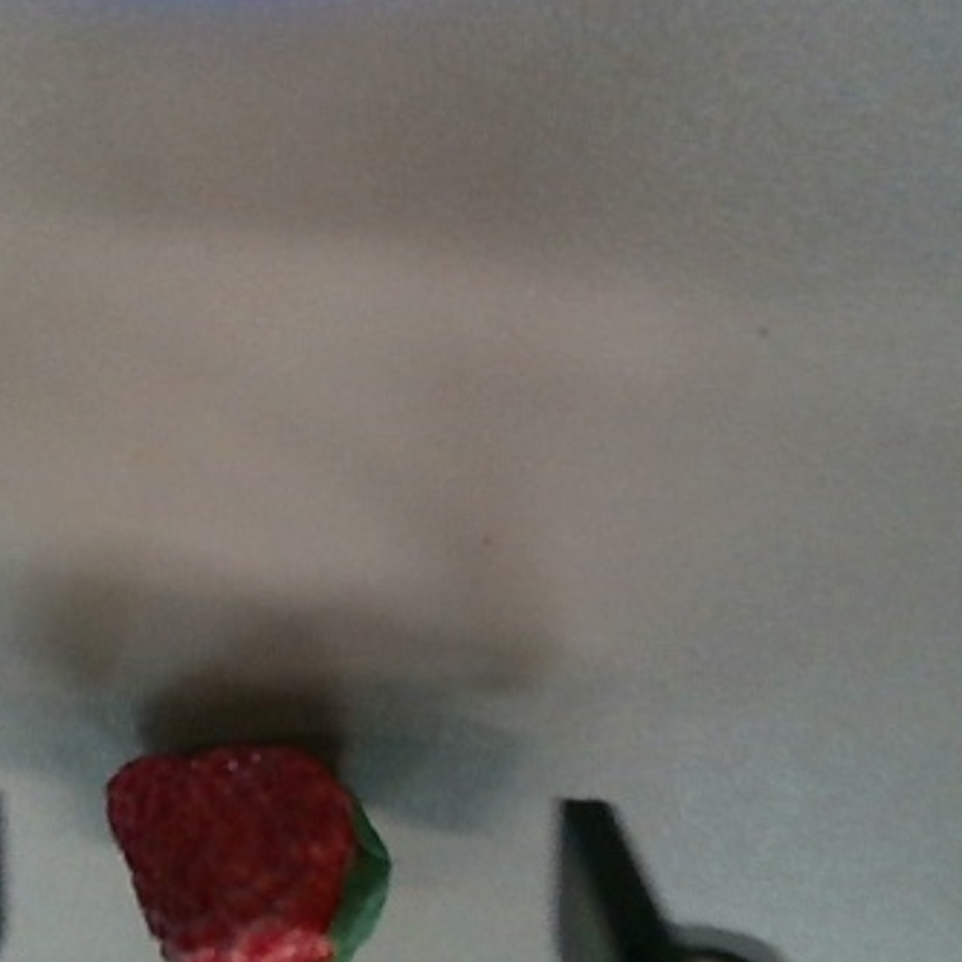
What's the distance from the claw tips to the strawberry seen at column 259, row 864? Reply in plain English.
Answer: The strawberry seen at column 259, row 864 lies roughly 2.6 cm from the fingertips.
